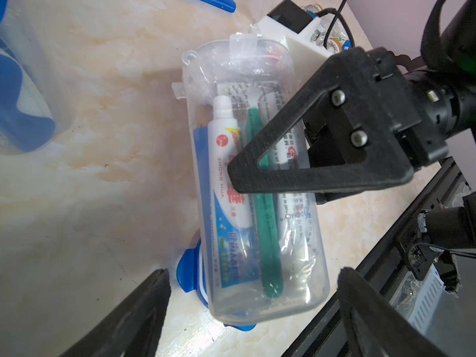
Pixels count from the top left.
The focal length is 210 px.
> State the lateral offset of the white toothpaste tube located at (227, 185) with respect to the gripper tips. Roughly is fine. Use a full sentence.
Lining my fingers up with the white toothpaste tube located at (227, 185) takes a sideways move of 12 mm left.
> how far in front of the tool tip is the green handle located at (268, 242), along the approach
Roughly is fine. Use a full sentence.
The along-axis distance from the fingertips to the green handle located at (268, 242) works out to 12 mm.
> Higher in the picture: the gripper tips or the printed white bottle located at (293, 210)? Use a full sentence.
In the picture, the printed white bottle located at (293, 210) appears higher than the gripper tips.
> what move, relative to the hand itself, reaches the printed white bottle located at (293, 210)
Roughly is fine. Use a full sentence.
The end effector reaches the printed white bottle located at (293, 210) with its fingertips after moving 21 mm right, 21 mm up and 21 mm forward.
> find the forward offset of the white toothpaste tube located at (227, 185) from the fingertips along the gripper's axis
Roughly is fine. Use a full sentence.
The gripper's remaining advance to be level with the white toothpaste tube located at (227, 185) is 26 mm.
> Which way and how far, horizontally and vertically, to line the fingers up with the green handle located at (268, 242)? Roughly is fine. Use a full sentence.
Aiming the tool tip at the green handle located at (268, 242) without moving forward requires 8 mm right and 9 mm up.
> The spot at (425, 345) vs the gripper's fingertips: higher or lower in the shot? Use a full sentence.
The spot at (425, 345) is lower in the shot.
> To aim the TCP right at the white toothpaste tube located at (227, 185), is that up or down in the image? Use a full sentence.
In image space, the end effector points at the white toothpaste tube located at (227, 185) after moving up.
